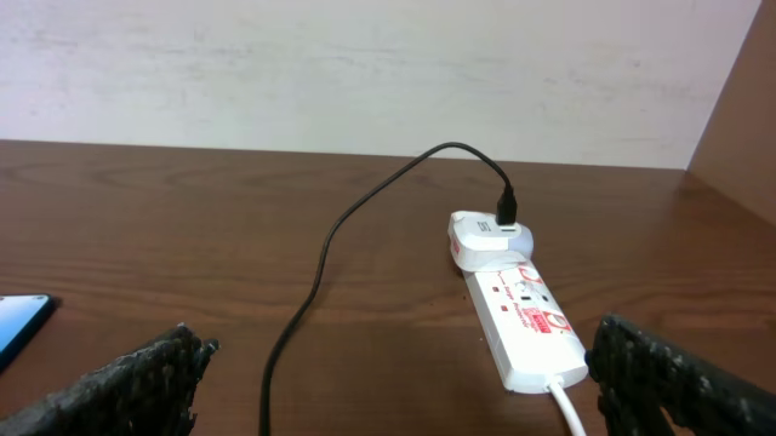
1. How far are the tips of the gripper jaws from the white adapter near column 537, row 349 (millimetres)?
225 mm
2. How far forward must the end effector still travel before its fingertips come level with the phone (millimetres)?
172 mm
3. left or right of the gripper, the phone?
left
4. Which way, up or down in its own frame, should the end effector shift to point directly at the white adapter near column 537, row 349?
down
